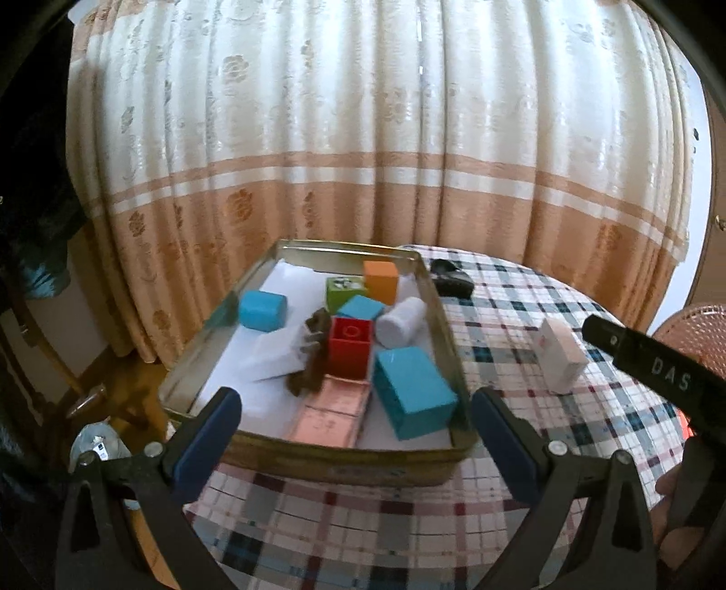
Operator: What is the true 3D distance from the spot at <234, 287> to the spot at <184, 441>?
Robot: Approximately 20.3 cm.
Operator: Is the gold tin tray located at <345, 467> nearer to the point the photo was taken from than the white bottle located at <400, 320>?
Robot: Yes.
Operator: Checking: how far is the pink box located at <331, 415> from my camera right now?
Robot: Approximately 17.0 cm.
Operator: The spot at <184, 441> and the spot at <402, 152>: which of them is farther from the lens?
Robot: The spot at <402, 152>.
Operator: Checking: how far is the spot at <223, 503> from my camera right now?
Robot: Approximately 12.8 cm.
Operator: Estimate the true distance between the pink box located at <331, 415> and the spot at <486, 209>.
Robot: Approximately 49.1 cm.
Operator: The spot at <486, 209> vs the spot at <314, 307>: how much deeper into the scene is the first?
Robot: Approximately 17.0 cm.
